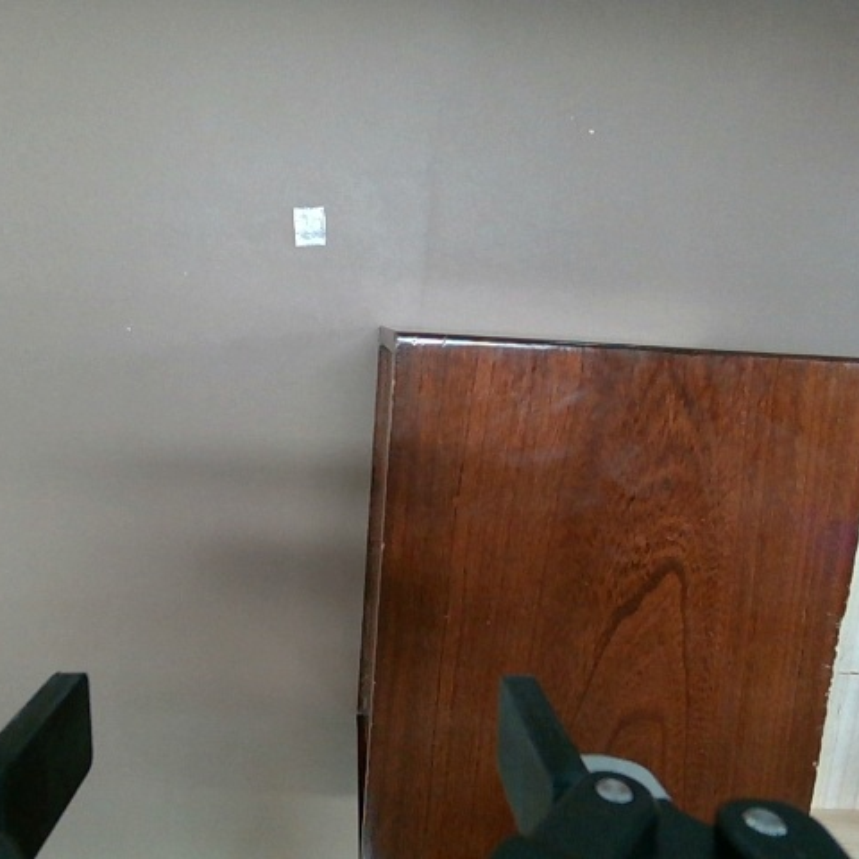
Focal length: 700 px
Q: need the TCP aimed at the small white tag at (308, 219), camera frame up or down? Format: JSON
A: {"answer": "up"}
Q: What forward distance along the gripper's pointing direction separates the fingertips from the small white tag at (308, 219) in meters? Format: JSON
A: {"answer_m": 0.400}
